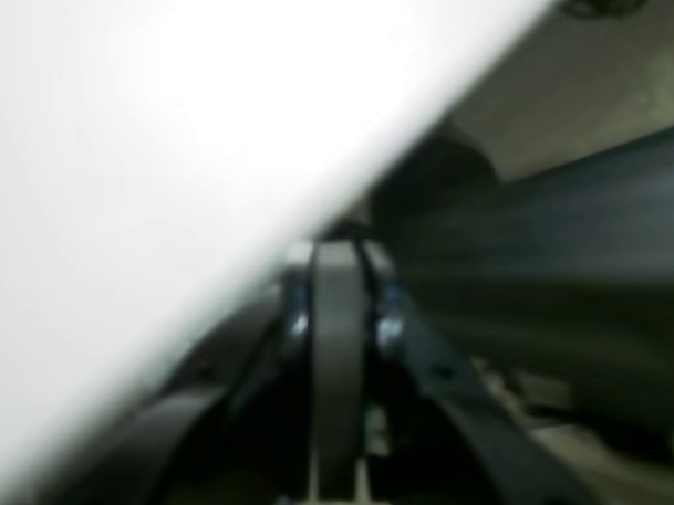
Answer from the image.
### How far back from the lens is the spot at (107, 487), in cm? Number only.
6.3

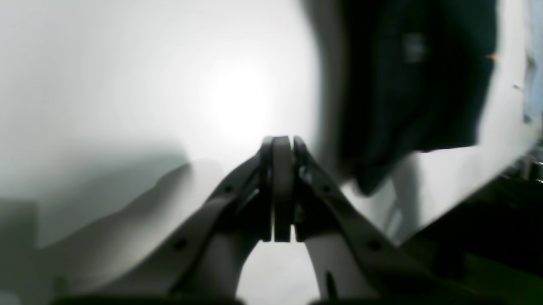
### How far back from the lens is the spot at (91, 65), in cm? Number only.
11.8

